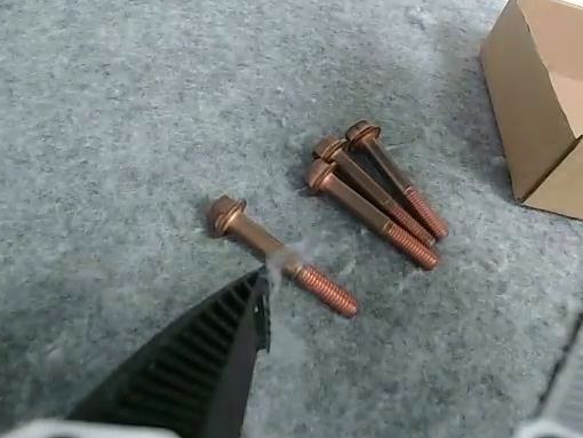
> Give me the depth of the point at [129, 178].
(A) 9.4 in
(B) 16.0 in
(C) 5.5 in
(A) 9.4 in
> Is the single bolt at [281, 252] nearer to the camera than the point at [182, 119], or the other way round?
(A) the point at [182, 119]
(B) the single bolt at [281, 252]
(B) the single bolt at [281, 252]
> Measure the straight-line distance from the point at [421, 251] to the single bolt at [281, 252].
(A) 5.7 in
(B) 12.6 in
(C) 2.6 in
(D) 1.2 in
(C) 2.6 in
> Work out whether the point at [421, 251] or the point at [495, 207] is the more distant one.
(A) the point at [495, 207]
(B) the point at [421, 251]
(A) the point at [495, 207]
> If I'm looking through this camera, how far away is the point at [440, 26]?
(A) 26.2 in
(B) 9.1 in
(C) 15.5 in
(C) 15.5 in
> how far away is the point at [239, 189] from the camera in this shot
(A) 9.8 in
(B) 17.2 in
(A) 9.8 in
